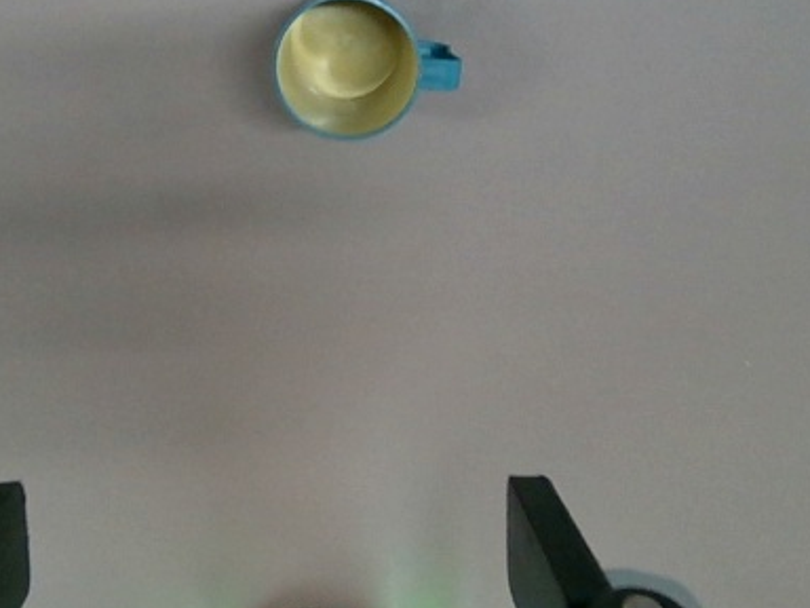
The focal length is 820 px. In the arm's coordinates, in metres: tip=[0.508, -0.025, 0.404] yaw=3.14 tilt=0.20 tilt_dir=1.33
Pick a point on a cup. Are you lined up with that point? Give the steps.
Cup: pixel (351, 64)
Where the gripper would land: (325, 109)
Gap right in the image ≈ 0.016 m
Gap up in the image ≈ 0.027 m
Image right, in the arm's axes = (cos(yaw), sin(yaw)) = (cos(3.14), sin(3.14)) = (-1.000, 0.002)
Image up, in the arm's axes = (-sin(yaw), cos(yaw)) = (-0.002, -1.000)
Move = gap right · image right + gap up · image up = 0.016 · (-1.000, 0.002) + 0.027 · (-0.002, -1.000) = (-0.016, -0.027) m
New position = tip + move = (0.508, -0.025) + (-0.016, -0.027) = (0.492, -0.052) m
Length of the move = √((-0.016)² + (-0.027)²) = 0.031 m
Lined up (within 0.02 m)? 0.031 ≥ 0.02, so no
